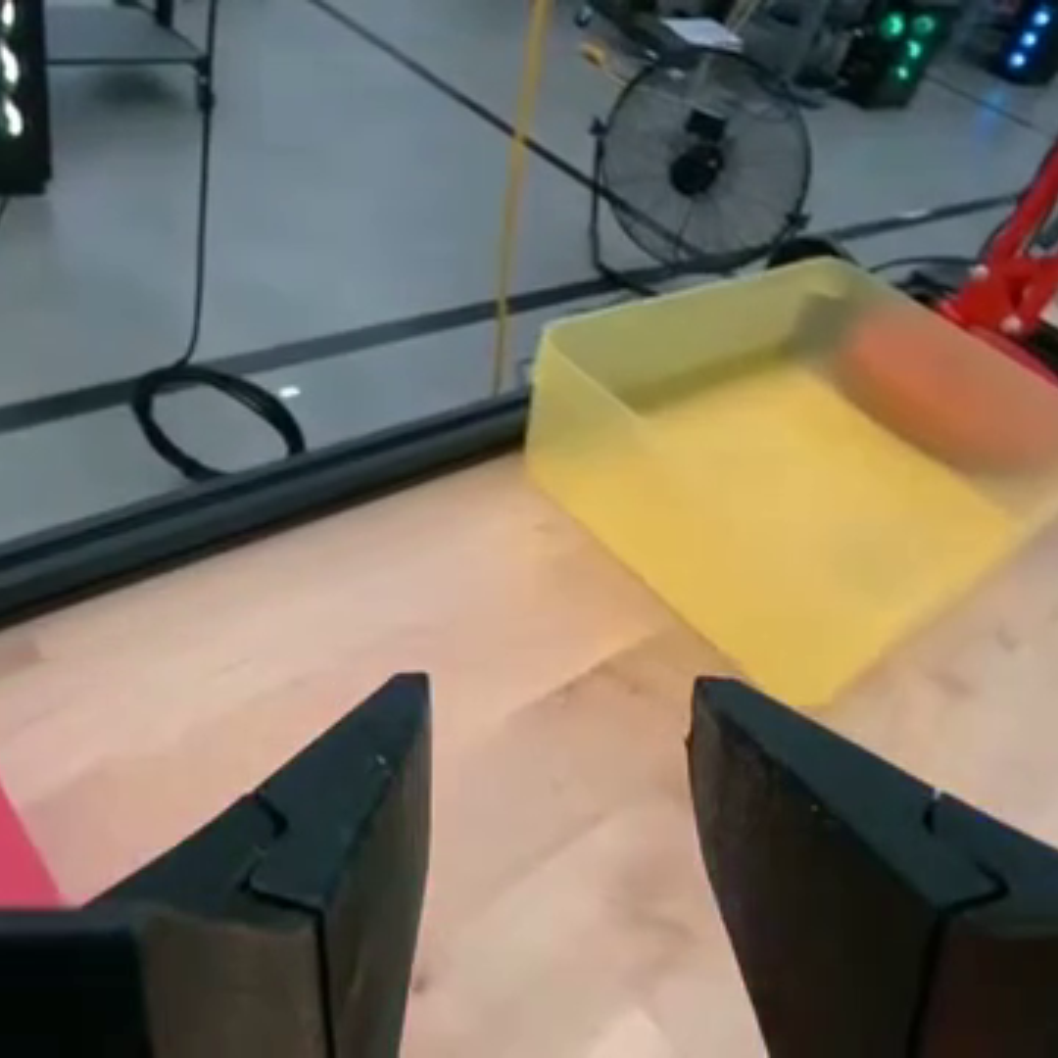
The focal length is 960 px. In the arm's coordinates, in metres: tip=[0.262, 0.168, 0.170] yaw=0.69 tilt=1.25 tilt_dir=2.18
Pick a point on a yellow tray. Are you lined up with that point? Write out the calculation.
Yellow tray: pixel (809, 468)
Where the gripper would land, going straight down: below the image
Gap right in the image: about 0.212 m
Gap up in the image: about 0.336 m
Image right, in the arm's axes = (cos(yaw), sin(yaw)) = (cos(0.69), sin(0.69)) = (0.771, 0.637)
Image up, in the arm's axes = (-sin(yaw), cos(yaw)) = (-0.637, 0.771)
Move = gap right * image right + gap up * image up = 0.212 * (0.771, 0.637) + 0.336 * (-0.637, 0.771) = (-0.051, 0.394) m
New position = tip + move = (0.262, 0.168) + (-0.051, 0.394) = (0.211, 0.562) m
Length of the move = sqrt((-0.051)^2 + 0.394^2) = 0.397 m
Lined up (within 0.02 m)? 0.397 >= 0.02, so no
